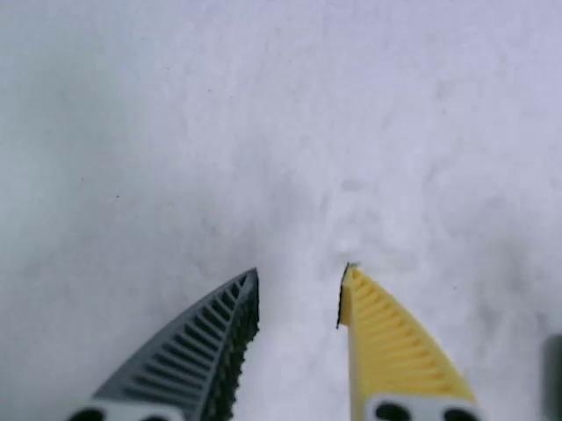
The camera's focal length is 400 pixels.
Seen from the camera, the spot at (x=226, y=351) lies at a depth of 0.099 m.
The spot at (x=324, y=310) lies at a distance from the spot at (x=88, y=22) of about 0.166 m.
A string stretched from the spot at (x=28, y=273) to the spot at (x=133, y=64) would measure 0.101 m.
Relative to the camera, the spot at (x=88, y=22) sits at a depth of 0.184 m.
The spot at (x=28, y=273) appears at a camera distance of 0.170 m.
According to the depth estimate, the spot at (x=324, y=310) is 0.161 m from the camera.
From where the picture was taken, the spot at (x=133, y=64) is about 0.180 m away.
